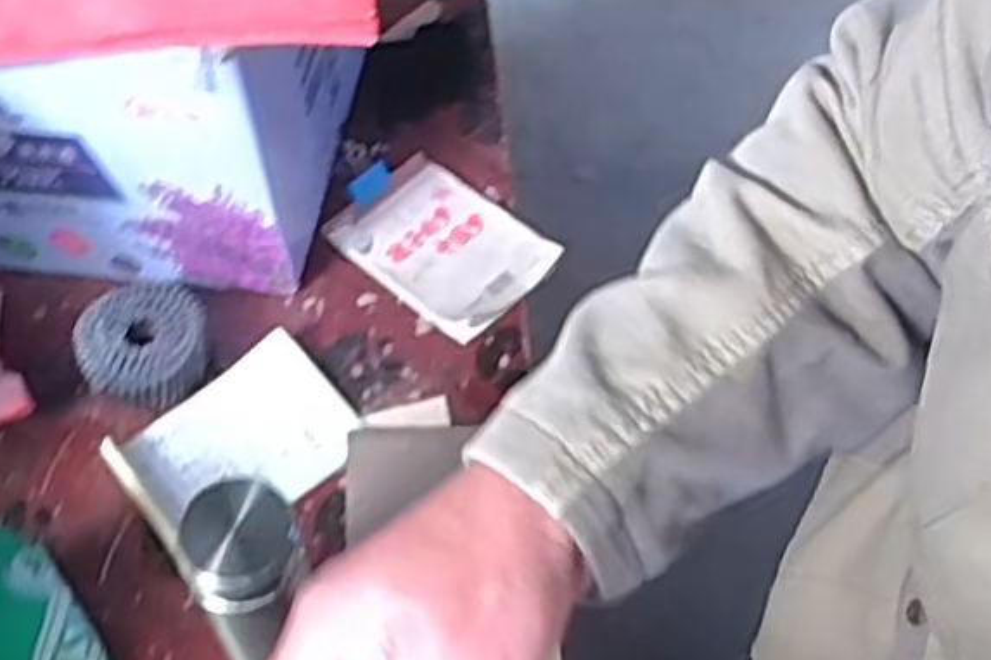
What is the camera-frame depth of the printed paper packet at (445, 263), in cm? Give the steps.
Edges: (350, 205), (497, 324)
Real span across the view ≈ 17.5 cm
Span in pixels = sqrt((497 - 350)^2 + (324 - 205)^2) = 189 px
Focal length ≈ 1070 px
Depth = focal length * real span / span in pixels = 1070 * 17.5 / 189 = 99.1 cm
